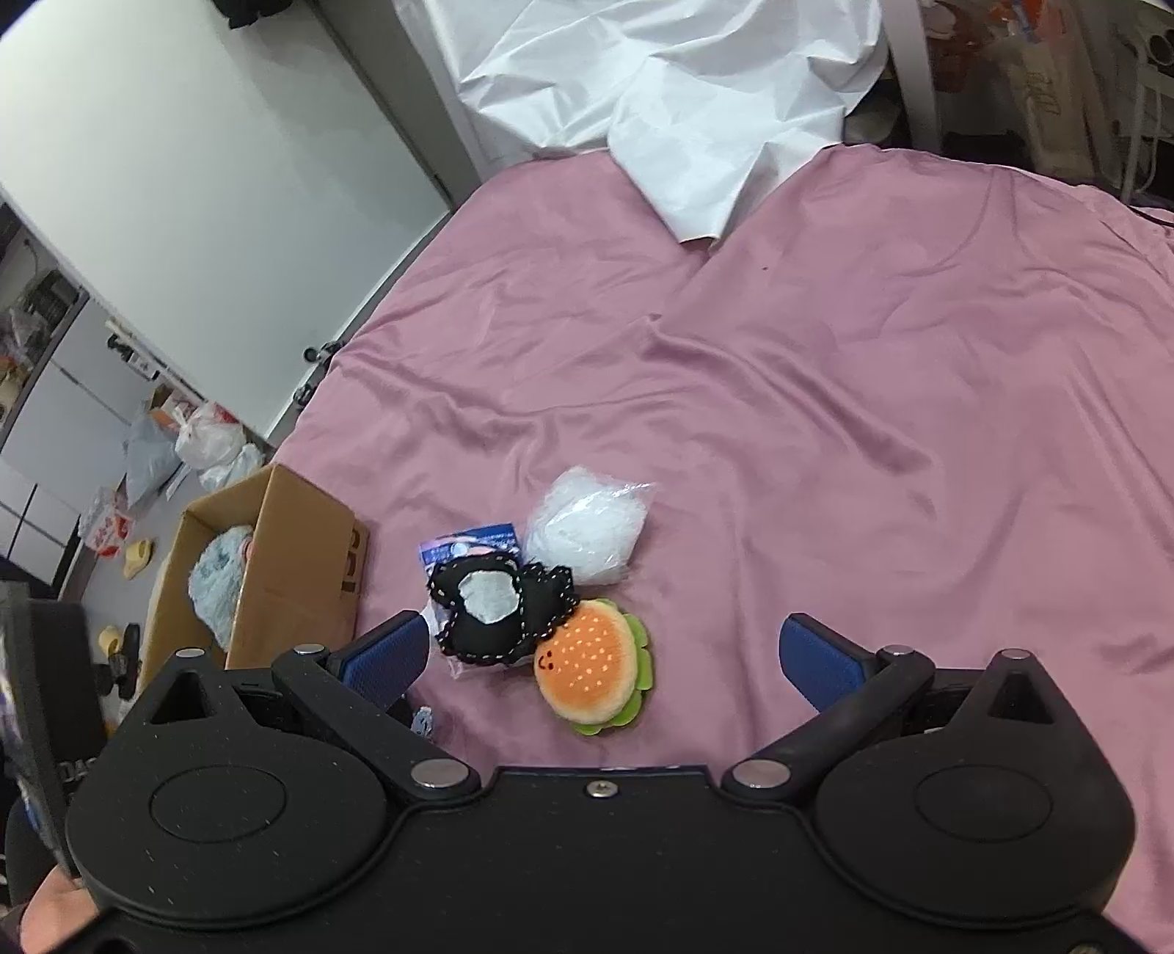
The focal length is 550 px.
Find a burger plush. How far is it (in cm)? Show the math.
Pixel: (594, 660)
Edges: (558, 627), (640, 708)
Size in pixels = √((640 − 558)² + (708 − 627)²) = 115 px
True size ≈ 5.2 cm
Distance from the camera = focal length × true size ÷ size in pixels = 550 × 5.2 ÷ 115 = 24.9 cm
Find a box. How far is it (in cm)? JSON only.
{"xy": [293, 572], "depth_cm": 29.8}
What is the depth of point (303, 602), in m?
0.30
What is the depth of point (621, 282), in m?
0.40
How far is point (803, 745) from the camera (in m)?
0.06
